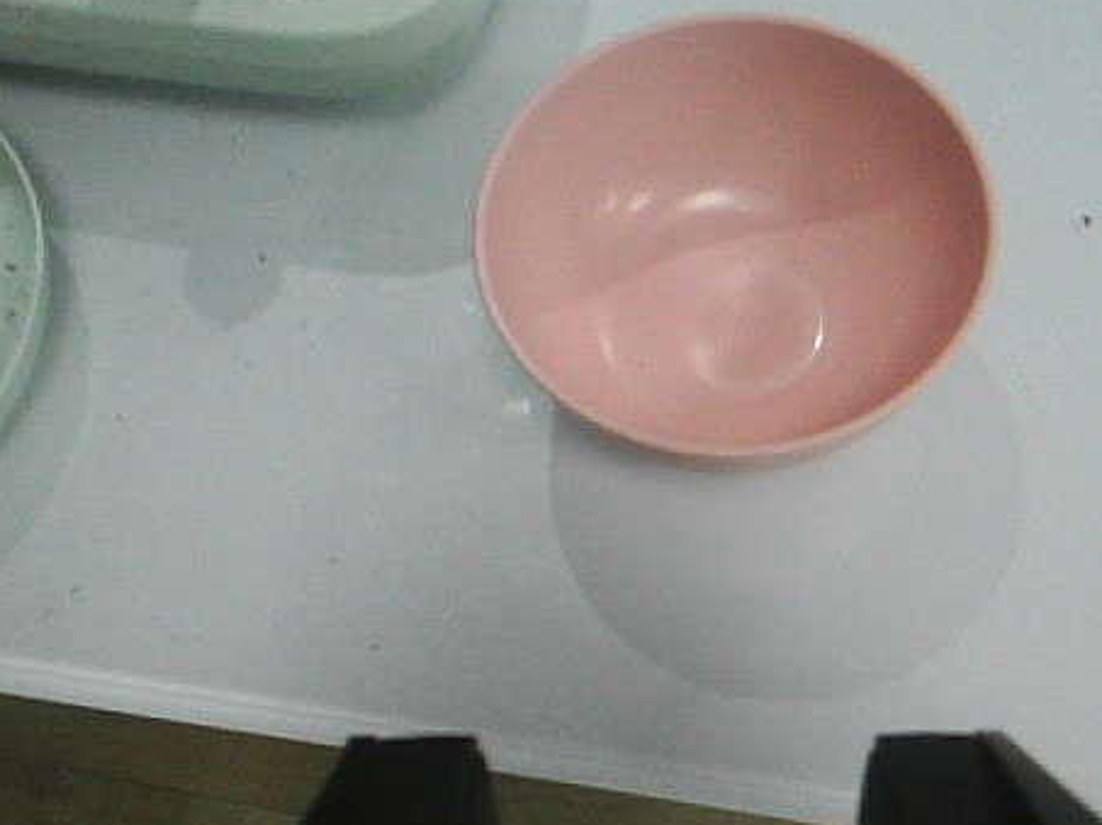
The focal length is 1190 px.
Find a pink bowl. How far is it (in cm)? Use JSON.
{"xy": [735, 227], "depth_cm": 36.3}
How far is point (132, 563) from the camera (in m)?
0.339
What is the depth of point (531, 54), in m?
0.403
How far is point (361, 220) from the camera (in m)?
0.381
